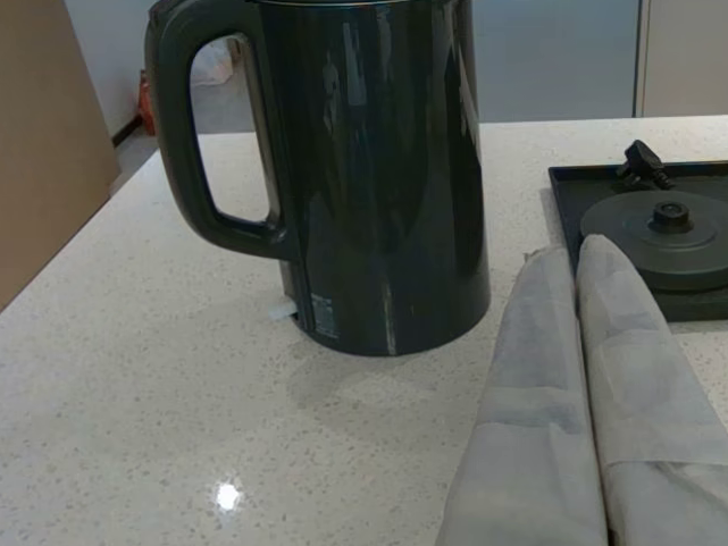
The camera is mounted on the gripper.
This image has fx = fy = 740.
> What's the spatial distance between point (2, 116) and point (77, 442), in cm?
243.8
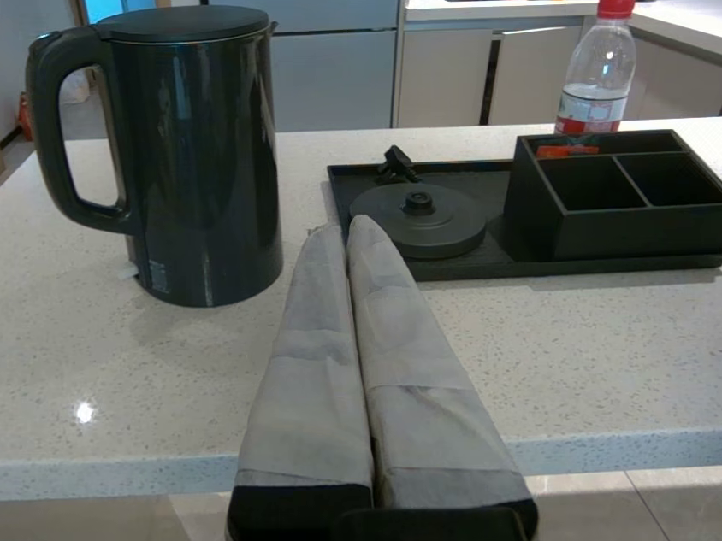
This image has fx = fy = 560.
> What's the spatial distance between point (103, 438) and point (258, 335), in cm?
14.5
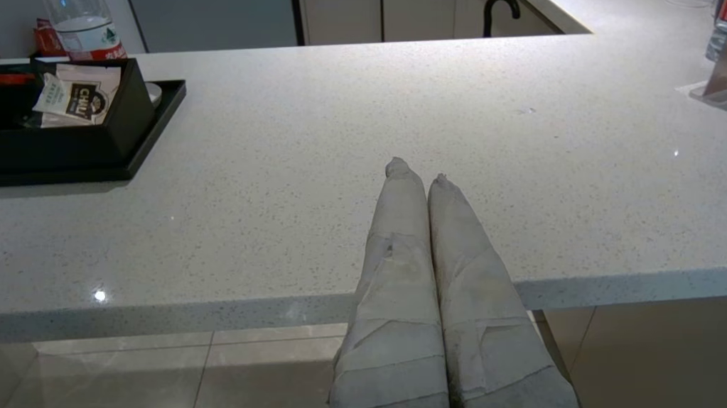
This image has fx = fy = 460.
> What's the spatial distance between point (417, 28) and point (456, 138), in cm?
170.4
